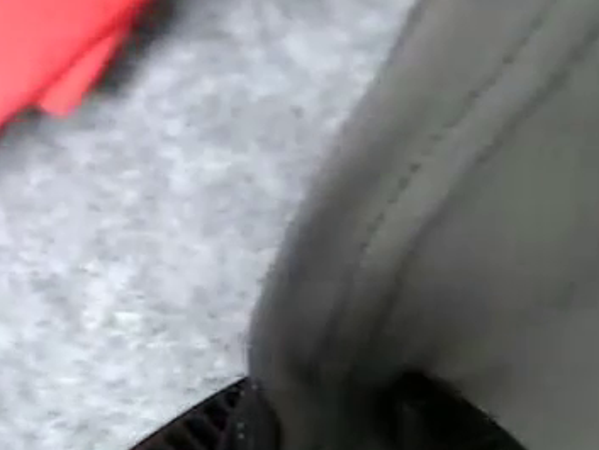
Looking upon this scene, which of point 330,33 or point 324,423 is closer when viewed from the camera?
point 330,33

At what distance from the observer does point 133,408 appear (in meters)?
0.120

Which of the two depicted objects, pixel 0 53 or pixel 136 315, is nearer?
pixel 0 53

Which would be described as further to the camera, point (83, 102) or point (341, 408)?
point (341, 408)

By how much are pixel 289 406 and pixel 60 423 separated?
3.7 centimetres

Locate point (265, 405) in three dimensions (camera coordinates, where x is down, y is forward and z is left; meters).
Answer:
(0.028, 0.118, 0.005)

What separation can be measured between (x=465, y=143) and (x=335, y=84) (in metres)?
0.018

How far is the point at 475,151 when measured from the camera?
0.324ft

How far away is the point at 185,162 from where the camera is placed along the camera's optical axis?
0.332ft

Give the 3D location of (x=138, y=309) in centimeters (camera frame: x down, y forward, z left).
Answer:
(1.2, 11.2, 2.3)

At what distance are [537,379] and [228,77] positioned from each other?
0.066m

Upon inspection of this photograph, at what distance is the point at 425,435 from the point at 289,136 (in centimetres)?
4.5

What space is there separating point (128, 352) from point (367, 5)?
6.1cm

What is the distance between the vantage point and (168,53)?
0.095m

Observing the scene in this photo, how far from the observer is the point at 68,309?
11.2 centimetres

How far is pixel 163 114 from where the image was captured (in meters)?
0.098

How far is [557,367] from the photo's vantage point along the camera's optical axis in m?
0.117

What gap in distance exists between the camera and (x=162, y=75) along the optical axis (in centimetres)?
9.6

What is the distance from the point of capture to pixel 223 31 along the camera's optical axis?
9.3 cm

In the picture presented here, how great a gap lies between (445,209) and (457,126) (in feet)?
0.037

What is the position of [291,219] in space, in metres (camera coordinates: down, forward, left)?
(-0.001, 0.104, 0.001)
